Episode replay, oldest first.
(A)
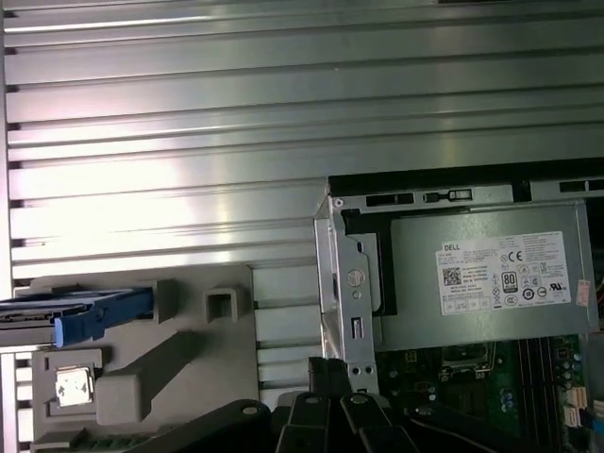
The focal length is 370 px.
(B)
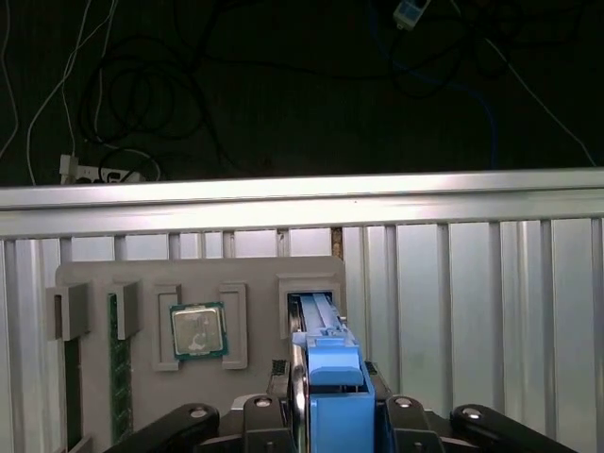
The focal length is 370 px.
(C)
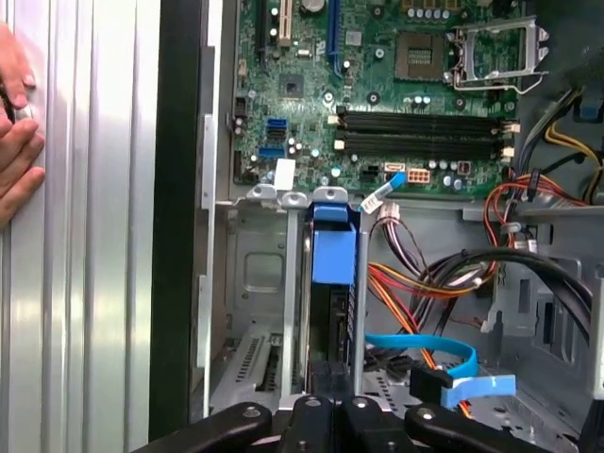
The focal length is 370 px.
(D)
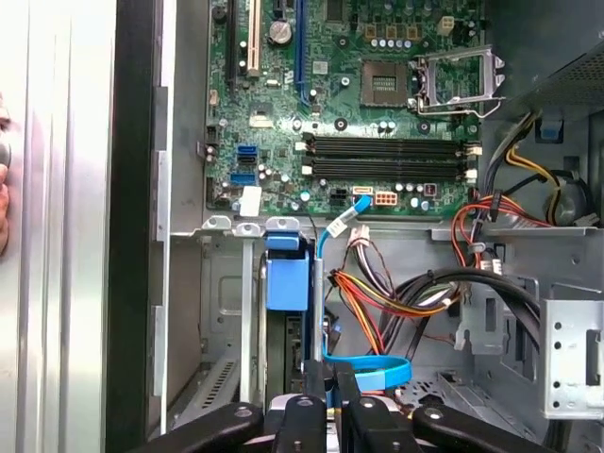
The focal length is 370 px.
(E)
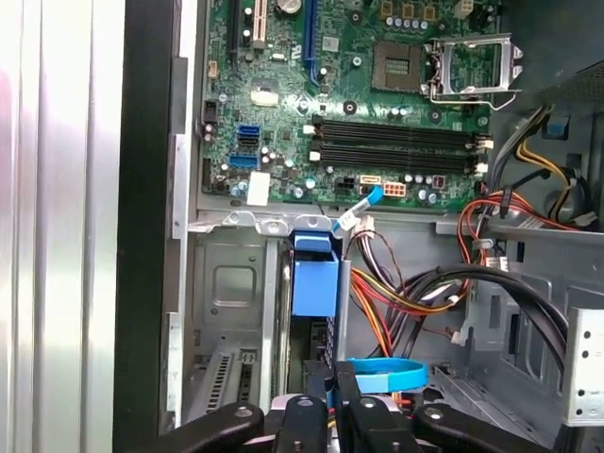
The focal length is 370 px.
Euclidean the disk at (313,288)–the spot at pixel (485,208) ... 209mm
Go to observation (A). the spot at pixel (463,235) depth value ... 218mm
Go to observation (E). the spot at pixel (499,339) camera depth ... 290mm
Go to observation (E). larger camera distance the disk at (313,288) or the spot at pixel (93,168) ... the spot at pixel (93,168)
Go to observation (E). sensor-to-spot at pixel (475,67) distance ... 317mm
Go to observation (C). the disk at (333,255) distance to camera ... 187mm
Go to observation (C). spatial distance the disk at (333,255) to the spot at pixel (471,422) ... 99mm
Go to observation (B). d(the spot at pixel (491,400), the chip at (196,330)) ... 226mm
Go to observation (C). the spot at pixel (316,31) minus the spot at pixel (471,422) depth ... 218mm
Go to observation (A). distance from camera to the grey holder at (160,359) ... 277mm
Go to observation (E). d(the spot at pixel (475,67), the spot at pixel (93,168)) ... 338mm
